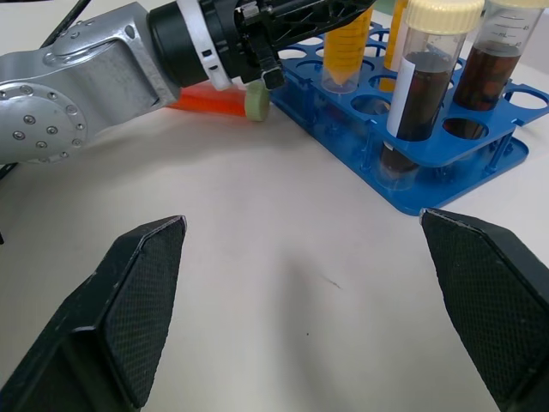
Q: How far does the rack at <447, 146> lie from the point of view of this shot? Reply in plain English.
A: Close to 205mm.
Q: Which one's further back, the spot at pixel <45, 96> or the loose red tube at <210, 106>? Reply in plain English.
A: Probably the loose red tube at <210, 106>.
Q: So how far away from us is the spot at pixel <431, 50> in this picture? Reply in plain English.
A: About 173mm.
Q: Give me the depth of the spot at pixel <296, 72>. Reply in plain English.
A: About 277mm.
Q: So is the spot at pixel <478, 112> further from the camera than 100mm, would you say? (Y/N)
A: Y
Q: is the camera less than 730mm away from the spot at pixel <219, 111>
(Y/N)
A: Y
